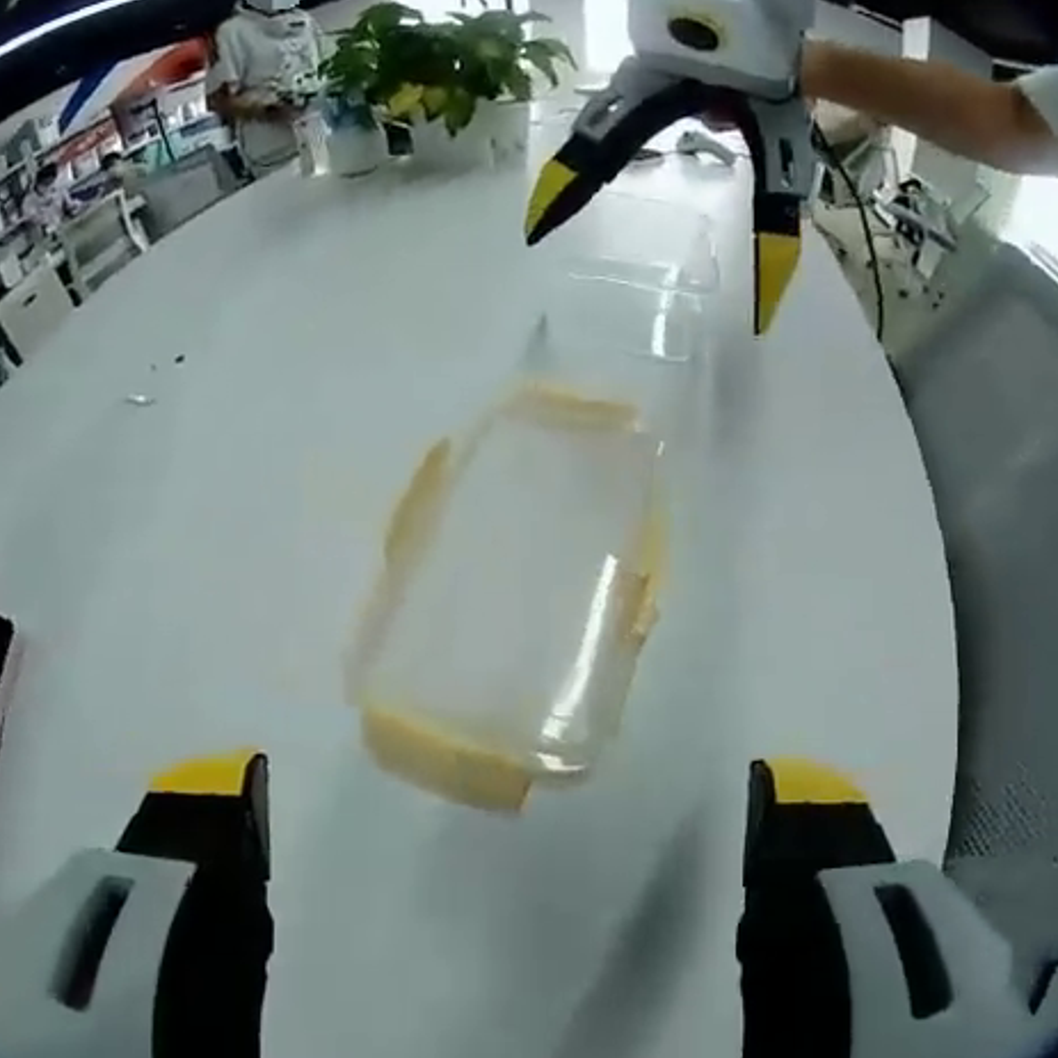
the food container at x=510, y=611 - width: 11.8 cm
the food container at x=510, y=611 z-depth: 19.6 cm
